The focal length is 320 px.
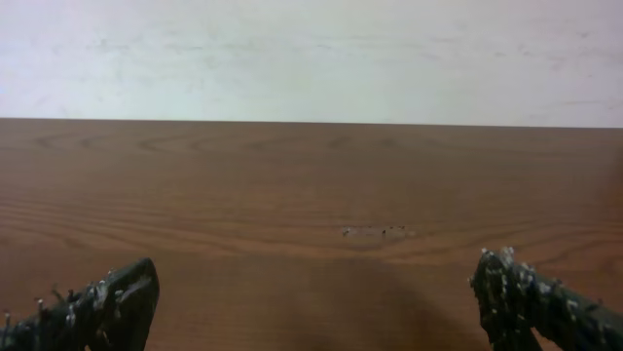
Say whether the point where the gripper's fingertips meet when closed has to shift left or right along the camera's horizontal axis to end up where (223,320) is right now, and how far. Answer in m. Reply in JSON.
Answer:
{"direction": "left", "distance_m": 0.072}

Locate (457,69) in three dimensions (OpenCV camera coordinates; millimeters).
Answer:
(258, -181, 546)

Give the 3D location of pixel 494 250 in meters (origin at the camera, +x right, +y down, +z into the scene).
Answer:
(0.193, 0.079, 0.326)

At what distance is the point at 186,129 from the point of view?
23.50 inches

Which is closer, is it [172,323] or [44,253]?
[172,323]

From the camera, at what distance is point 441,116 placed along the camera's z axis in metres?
0.588

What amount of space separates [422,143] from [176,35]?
466mm

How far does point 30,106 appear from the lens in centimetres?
64.3

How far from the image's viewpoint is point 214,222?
36.9cm

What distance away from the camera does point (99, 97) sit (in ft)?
2.033

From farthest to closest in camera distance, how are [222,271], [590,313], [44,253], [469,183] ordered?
[469,183] > [44,253] > [222,271] > [590,313]

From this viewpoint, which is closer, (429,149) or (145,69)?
(429,149)

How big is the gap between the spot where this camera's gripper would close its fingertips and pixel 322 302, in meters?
0.198

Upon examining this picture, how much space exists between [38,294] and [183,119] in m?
0.406

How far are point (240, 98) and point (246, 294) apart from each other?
0.408 metres

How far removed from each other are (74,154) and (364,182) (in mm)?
475

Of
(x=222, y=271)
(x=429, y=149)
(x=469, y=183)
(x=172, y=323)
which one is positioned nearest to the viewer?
(x=172, y=323)

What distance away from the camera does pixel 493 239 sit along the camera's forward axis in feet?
1.111

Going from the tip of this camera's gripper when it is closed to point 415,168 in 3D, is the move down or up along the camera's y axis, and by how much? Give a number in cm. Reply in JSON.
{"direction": "up", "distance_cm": 4.3}

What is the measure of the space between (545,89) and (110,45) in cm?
78.2

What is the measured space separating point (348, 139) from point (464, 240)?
10.51 inches

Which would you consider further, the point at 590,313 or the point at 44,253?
the point at 44,253

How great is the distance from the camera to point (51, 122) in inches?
25.19

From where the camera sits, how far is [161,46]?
0.563 meters

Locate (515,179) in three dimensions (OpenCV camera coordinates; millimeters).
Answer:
(287, 8, 435)

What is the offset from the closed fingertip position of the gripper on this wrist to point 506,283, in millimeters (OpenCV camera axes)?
(51, -7, -15)

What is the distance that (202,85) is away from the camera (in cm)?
59.1
